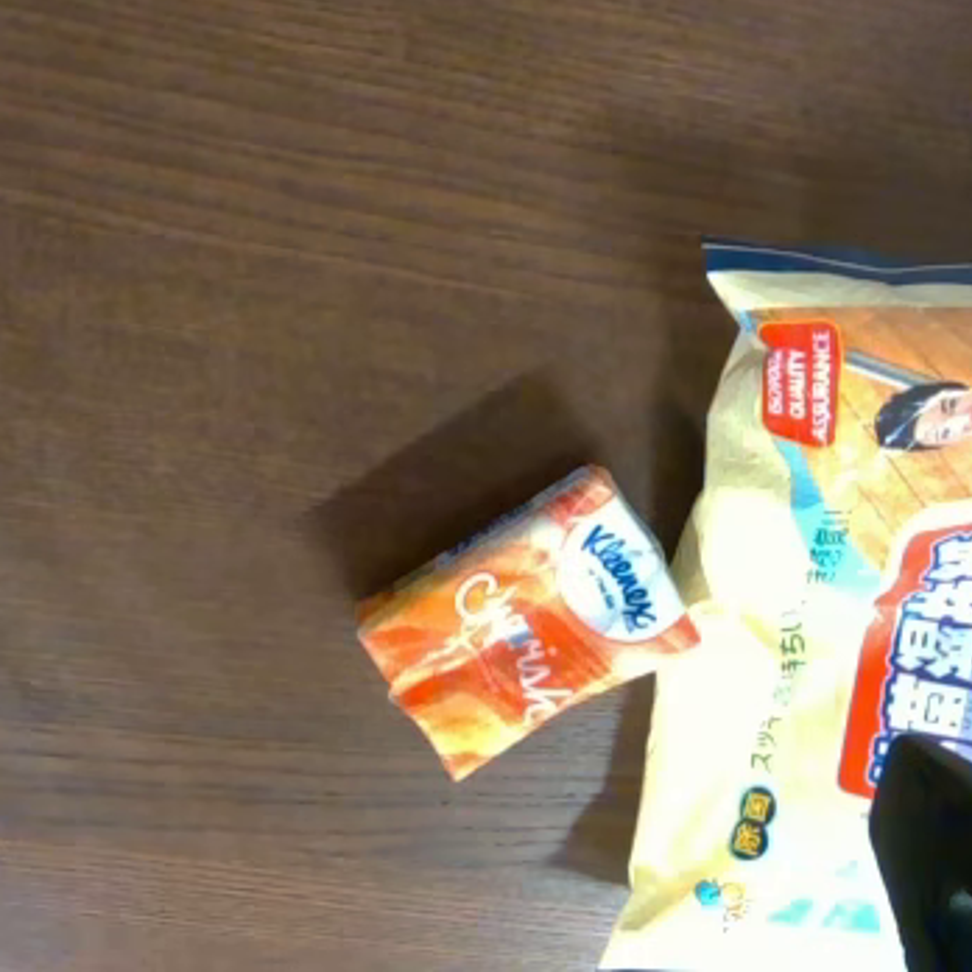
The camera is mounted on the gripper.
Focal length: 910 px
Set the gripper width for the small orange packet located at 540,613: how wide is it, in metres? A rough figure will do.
roughly 0.05 m
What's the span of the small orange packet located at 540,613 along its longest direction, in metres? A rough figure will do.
That's around 0.08 m.
